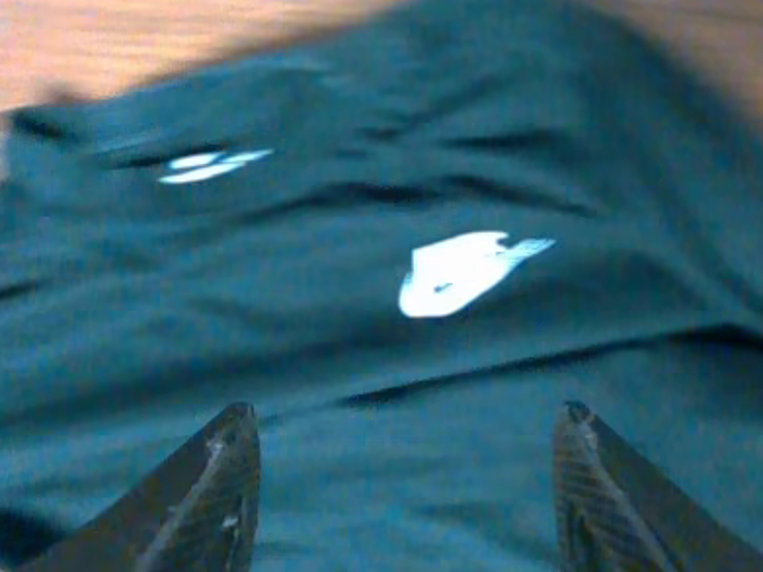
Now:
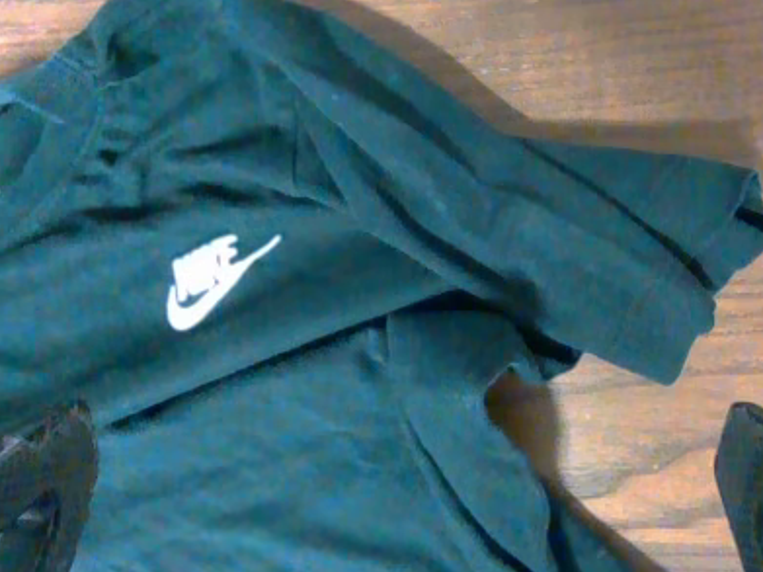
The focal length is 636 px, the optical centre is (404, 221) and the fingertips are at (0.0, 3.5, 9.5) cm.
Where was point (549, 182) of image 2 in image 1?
out of view
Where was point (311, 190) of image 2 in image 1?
[588, 199]
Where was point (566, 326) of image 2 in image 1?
out of view
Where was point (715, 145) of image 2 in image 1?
out of view
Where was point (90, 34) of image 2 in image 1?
[386, 13]
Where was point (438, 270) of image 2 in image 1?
[718, 301]
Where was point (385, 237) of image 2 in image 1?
[664, 258]
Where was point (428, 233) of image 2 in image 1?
[718, 262]
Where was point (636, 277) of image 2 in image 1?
out of view
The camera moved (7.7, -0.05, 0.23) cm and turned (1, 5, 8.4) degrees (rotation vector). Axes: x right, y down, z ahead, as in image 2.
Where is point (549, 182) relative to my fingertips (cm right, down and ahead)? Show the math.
Same point in image 1: out of view, so can't triangulate
Depth ≈ 20.9 cm
Right of the camera = (x − centre x) × depth / focal length = (549 − 404) × 20.9 / 636 = 4.8 cm
Down from the camera = (y − centre y) × depth / focal length = (182 − 221) × 20.9 / 636 = -1.3 cm
Offset = (right, down, depth) − fingertips = (4.8, -1.3, 20.9) − (0.0, 3.5, 9.5) = (4.8, -4.8, 11.4) cm
Between the fingers? no
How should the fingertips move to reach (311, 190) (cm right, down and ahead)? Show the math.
Same point in image 1: (588, 199)
Lens distortion: small
Corrected for the turn = (588, 199) rotated by (-1, -5, -8.4) degrees = (525, 188)
Disparity in x = 525 − 311 = 214 px
Pixels from centre = 525 − 404 = 121 px
Depth = (focal length × move right − pixels from centre × move ahead) / disparity = (636 × 7.7 − 121 × 0.23) / 214 = (4897.2 − 27.83) / 214 = 4869.37 / 214 = 22.8 cm
Right of the camera = (x − centre x) × depth / focal length = (311 − 404) × 22.8 / 636 = -3.3 cm
Down from the camera = (y − centre y) × depth / focal length = (190 − 221) × 22.8 / 636 = -1.1 cm
Offset = (right, down, depth) − fingertips = (-3.3, -1.1, 22.8) − (0.0, 3.5, 9.5) = (-3.3, -4.6, 13.3) cm
Between the fingers? no
